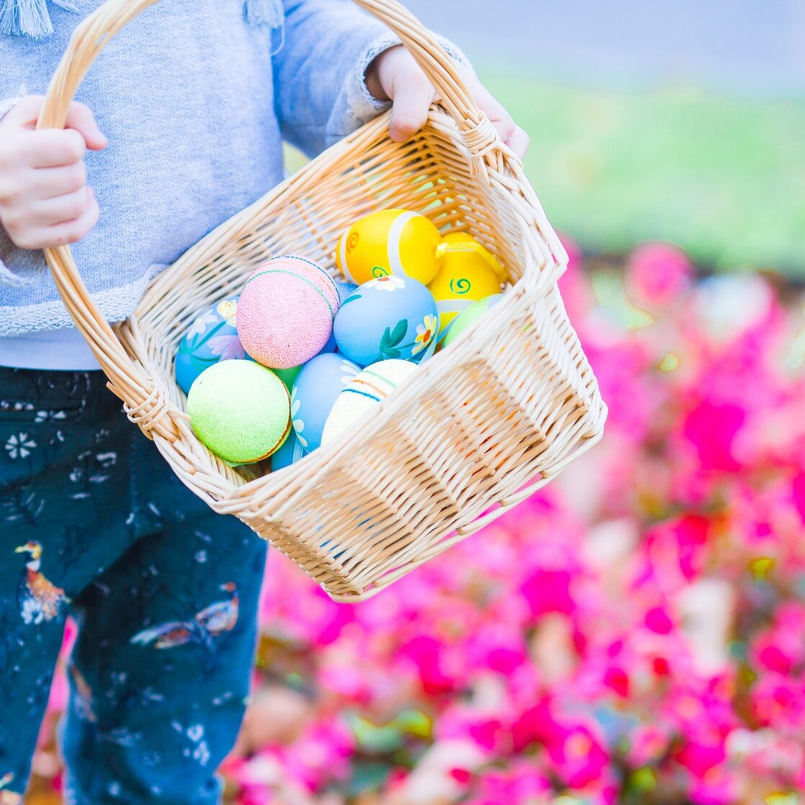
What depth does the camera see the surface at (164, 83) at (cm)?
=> 82.1 centimetres
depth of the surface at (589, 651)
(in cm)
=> 116.3 centimetres
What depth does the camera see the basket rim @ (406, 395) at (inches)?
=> 29.2 inches
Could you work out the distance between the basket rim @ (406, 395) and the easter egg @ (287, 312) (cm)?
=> 13.1 centimetres
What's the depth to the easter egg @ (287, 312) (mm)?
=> 851 millimetres
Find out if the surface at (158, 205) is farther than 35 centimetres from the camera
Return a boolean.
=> True
